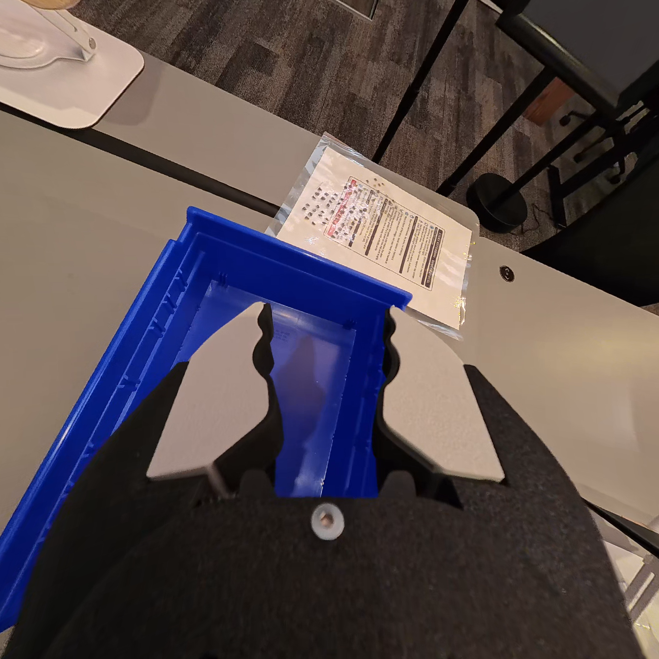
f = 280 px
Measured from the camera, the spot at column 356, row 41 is 1786mm away.
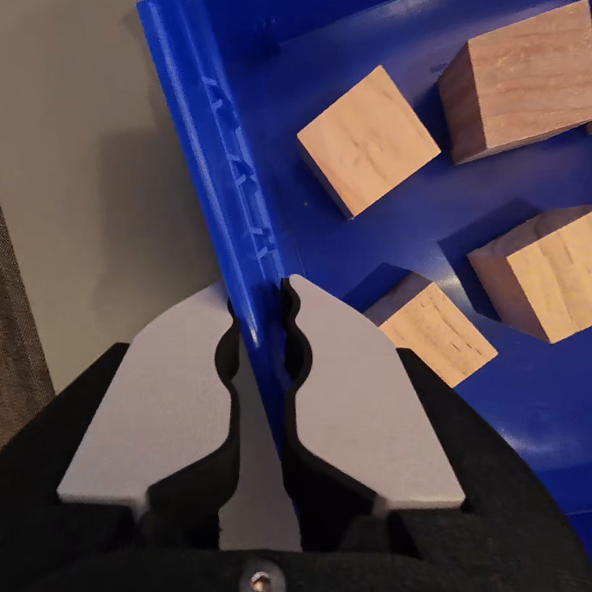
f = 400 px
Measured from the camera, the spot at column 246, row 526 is 230mm away.
